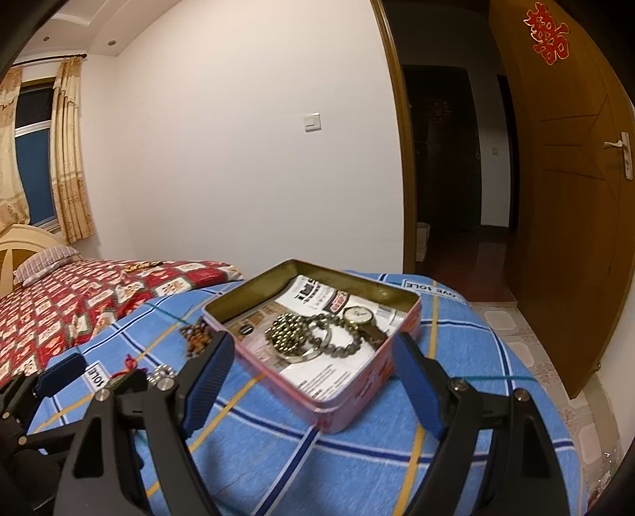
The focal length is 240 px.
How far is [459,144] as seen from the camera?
201.9 centimetres

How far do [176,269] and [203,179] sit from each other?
108.6cm

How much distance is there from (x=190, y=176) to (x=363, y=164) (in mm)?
1116

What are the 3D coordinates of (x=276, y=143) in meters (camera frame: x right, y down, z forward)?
(-0.185, -0.693, 1.180)

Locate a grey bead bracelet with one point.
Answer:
[345, 341]

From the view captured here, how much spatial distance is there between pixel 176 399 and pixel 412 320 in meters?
0.192

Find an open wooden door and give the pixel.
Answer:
[571, 198]

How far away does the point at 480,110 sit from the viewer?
5.727ft

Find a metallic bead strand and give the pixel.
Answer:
(287, 332)

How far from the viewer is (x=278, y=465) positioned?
0.128m

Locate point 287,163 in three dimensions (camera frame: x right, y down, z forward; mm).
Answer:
(-122, -576, 1214)

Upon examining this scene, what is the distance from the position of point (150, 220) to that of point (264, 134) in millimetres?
1236

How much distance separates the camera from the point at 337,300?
300mm

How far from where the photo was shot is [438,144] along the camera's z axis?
6.884ft

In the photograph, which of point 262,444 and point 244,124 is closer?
point 262,444

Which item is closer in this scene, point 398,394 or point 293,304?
point 398,394

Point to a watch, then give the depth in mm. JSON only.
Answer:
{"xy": [358, 315], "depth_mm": 254}

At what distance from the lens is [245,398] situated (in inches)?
7.45

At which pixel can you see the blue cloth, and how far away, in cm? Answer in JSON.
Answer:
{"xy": [356, 456], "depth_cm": 12.9}

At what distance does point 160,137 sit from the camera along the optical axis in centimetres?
133.5

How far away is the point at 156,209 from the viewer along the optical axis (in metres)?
1.609

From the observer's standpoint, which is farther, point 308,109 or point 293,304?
point 308,109
